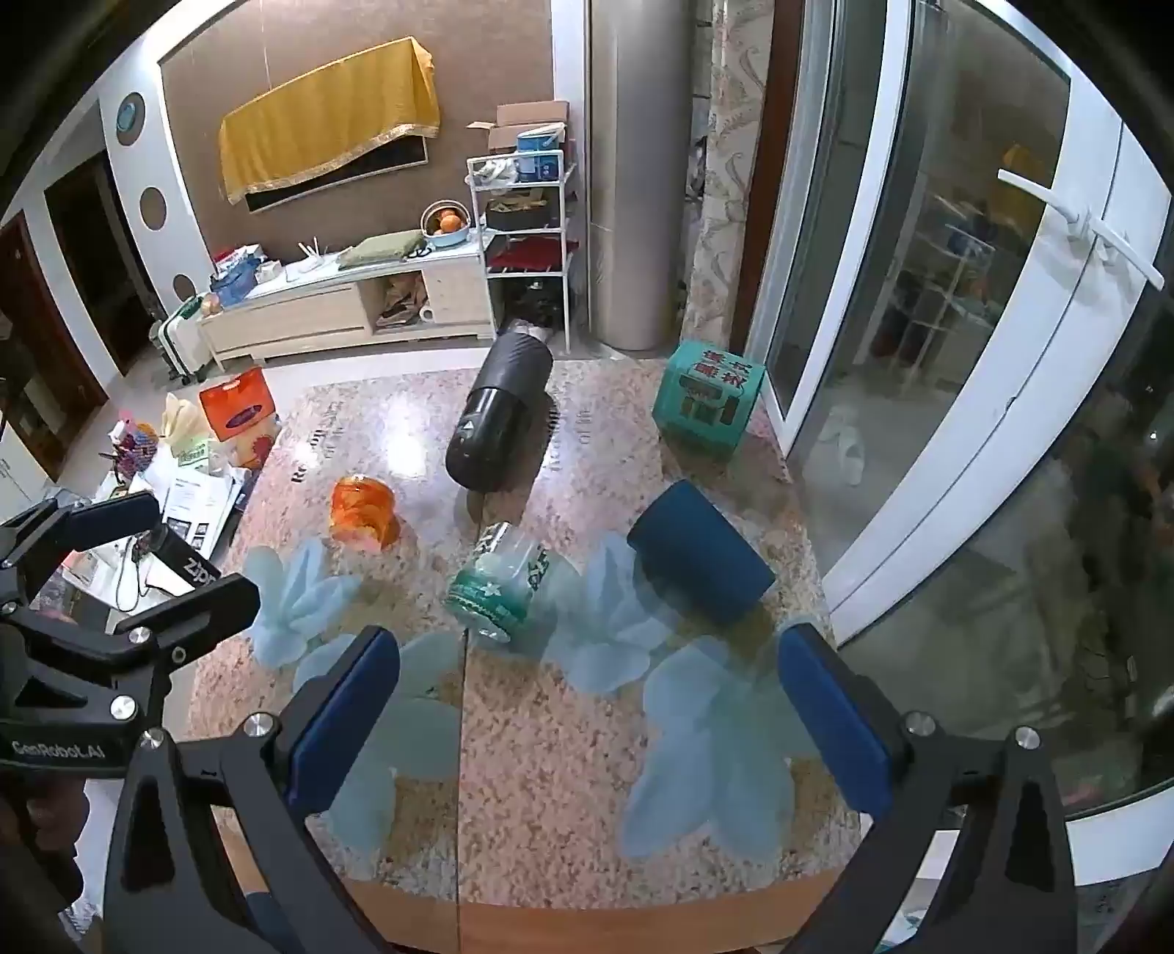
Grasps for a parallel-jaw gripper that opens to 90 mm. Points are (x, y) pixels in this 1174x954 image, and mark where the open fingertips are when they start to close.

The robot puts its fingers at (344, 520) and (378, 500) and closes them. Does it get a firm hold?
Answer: No

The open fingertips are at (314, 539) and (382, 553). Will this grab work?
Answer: No

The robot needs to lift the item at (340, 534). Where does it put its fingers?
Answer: [[328, 509], [393, 523]]

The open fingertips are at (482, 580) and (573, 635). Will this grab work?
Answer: No

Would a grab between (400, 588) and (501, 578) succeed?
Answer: No

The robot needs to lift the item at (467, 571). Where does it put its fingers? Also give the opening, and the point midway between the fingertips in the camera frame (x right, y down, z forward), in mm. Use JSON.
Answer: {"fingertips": [[450, 573], [547, 609]], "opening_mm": 90, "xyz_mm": [-76, 75, 353]}

